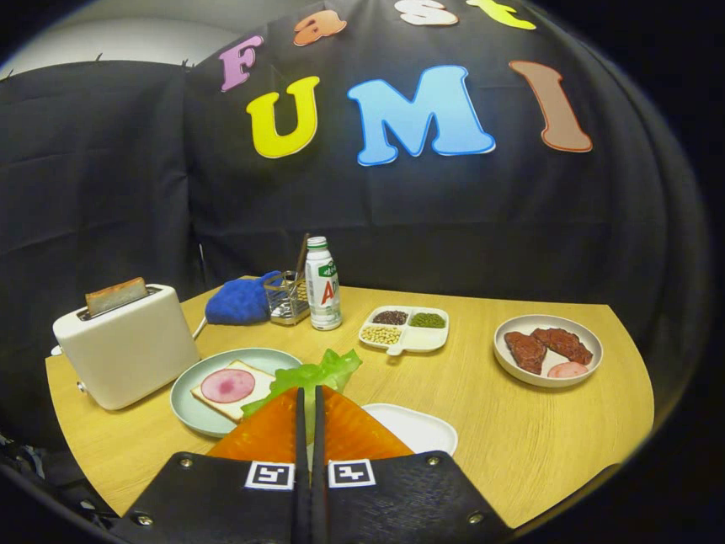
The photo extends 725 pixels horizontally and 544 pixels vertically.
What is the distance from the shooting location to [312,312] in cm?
54.2

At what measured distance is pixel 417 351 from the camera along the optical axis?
432 millimetres

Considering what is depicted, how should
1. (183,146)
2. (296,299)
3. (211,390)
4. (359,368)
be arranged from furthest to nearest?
1. (183,146)
2. (296,299)
3. (359,368)
4. (211,390)

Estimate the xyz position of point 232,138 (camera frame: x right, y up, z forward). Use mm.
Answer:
(-459, 588, 840)

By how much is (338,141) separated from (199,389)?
739 millimetres

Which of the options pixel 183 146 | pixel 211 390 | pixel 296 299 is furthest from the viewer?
pixel 183 146

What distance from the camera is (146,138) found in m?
0.791

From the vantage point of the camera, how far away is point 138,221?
86.0 cm

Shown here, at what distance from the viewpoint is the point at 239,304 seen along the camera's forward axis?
581 mm

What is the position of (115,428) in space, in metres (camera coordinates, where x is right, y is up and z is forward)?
(-0.336, -0.261, 0.206)

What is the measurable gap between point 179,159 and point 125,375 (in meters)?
1.165

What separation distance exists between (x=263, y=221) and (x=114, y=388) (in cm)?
75.4

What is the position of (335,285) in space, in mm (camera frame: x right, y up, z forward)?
(-52, -31, 534)

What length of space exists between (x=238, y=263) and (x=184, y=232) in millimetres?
381

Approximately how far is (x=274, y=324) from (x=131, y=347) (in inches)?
13.14

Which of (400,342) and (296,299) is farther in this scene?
(296,299)

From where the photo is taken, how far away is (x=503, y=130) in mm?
495

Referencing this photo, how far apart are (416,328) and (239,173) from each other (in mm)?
844

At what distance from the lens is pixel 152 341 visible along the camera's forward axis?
0.317m

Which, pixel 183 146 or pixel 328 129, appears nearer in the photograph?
pixel 328 129

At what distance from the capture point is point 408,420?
10.78 inches

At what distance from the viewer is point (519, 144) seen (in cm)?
49.1

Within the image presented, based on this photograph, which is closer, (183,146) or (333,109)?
(333,109)
